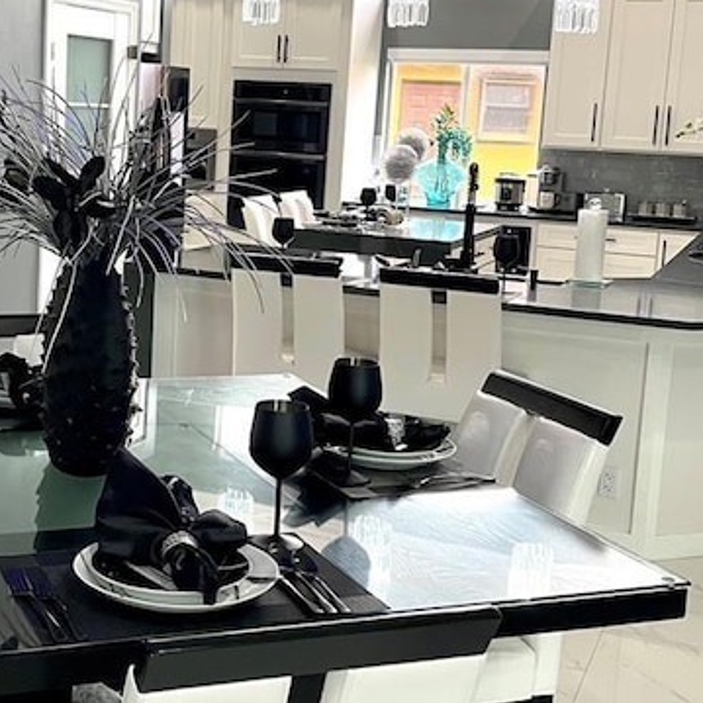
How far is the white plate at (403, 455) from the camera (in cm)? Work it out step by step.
Edge pixels: (351, 460), (454, 453)
Actual size ≈ 20.0 cm
Apparent size = √((454 − 351)² + (460 − 453)²) = 103 px
Focal length ≈ 1250 px
Depth = focal length × actual size / apparent size = 1250 × 20.0 / 103 = 242.7 cm
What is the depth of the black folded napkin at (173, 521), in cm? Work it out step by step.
Edge pixels: (95, 508), (246, 558)
Actual size ≈ 22.4 cm
Apparent size = √((246 − 95)² + (558 − 508)²) = 159 px
Depth = focal length × actual size / apparent size = 1250 × 22.4 / 159 = 176.1 cm
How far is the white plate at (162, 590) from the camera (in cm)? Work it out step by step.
Edge pixels: (74, 576), (279, 576)
Actual size ≈ 27.8 cm
Apparent size = 279 − 74 = 205 px
Depth = focal length × actual size / apparent size = 1250 × 27.8 / 205 = 169.5 cm
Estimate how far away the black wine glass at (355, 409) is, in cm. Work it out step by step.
Edge pixels: (349, 356), (349, 481)
Actual size ≈ 24.2 cm
Apparent size = 481 − 356 = 125 px
Depth = focal length × actual size / apparent size = 1250 × 24.2 / 125 = 242.0 cm
